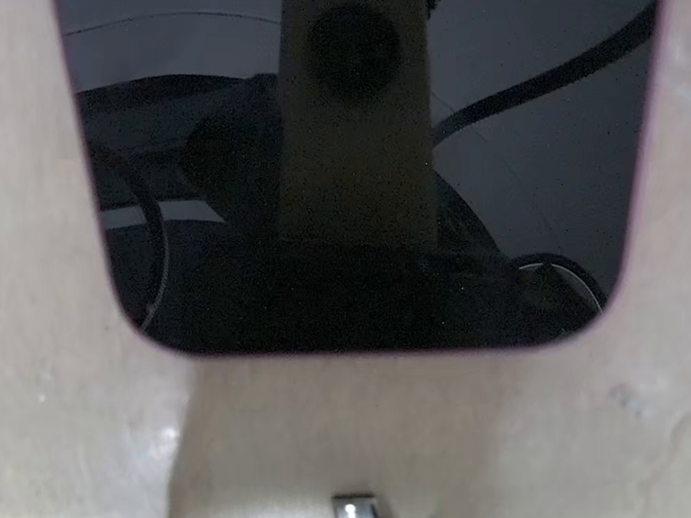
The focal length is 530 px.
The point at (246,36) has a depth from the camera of 72 mm.
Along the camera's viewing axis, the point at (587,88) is 74 mm out.
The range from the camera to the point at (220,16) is 71 mm.
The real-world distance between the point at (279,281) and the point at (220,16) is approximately 36 mm.
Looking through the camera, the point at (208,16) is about 71 mm away.
